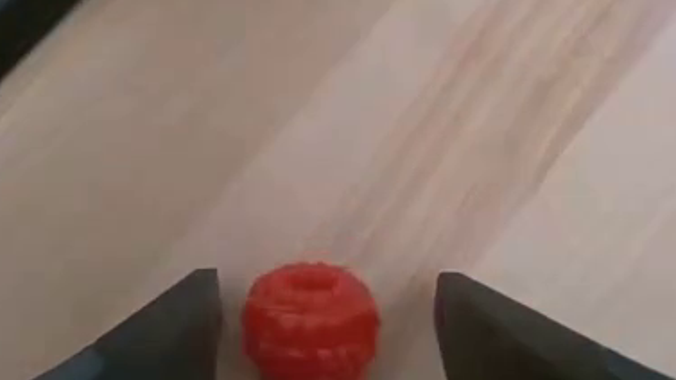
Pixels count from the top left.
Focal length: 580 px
Query: What is the Euclidean distance between the point at (151,171) and the bright red raspberry @ (312,337) (millimeters)?
Result: 49 mm
Query: Give the depth of the point at (623,36) relative to the camera. In millimeters, please.
Result: 139 mm
Query: closest to cam between the bright red raspberry @ (312,337) and the point at (486,253)?
Result: The bright red raspberry @ (312,337)
Query: Say whether the point at (542,61) is located less than 200 mm from the camera that shot this. Answer yes or no.
Result: Yes
Query: distance from camera to the point at (151,171) (millimeters)?
Result: 116 mm
Query: What is the direct line distance between the point at (526,251) and the point at (540,253) (millimeters)?
Result: 3 mm
Query: Where along the depth axis is the point at (540,253), counting from the camera (millimeters)?
Result: 125 mm
Query: For this image, determine the depth of the point at (526,251). In millimeters, please.
Result: 124 mm
